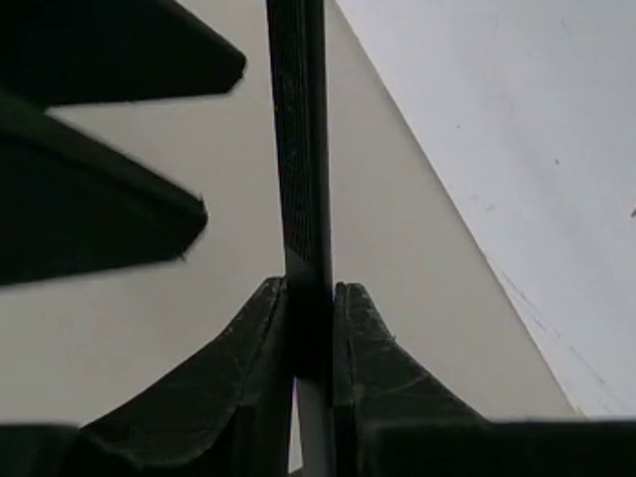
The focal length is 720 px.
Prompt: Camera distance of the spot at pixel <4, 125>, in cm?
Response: 11.0 centimeters.

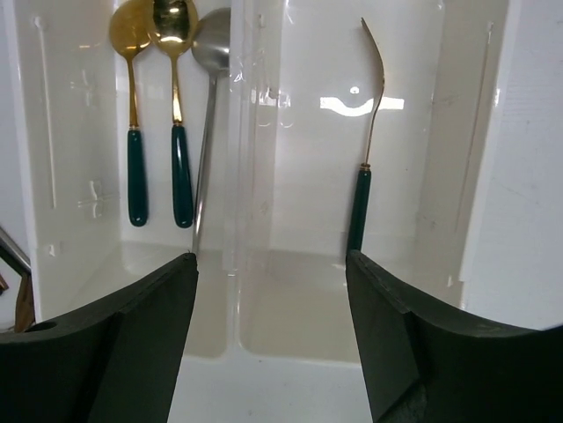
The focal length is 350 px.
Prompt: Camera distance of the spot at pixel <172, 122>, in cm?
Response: 28.8 centimeters.

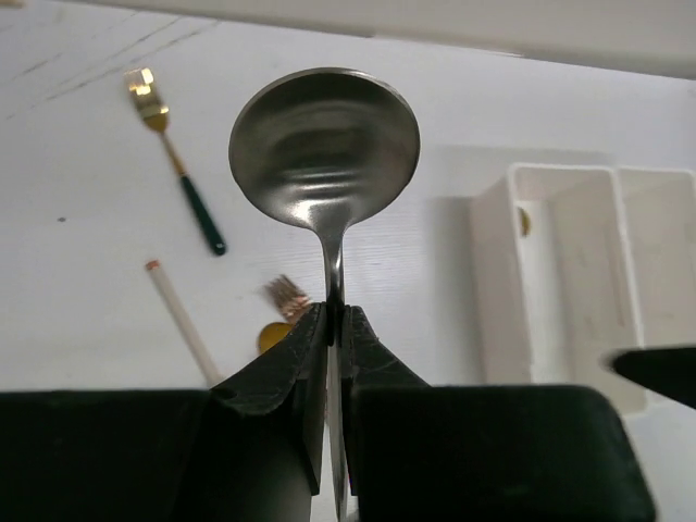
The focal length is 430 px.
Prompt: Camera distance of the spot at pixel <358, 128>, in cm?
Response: 11.1 centimeters.

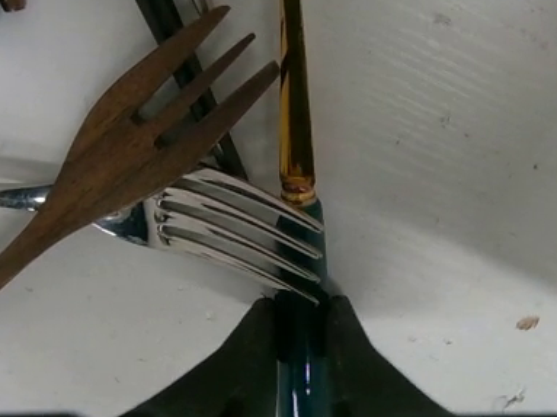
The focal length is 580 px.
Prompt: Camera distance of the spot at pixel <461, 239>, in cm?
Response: 13.5 centimeters.

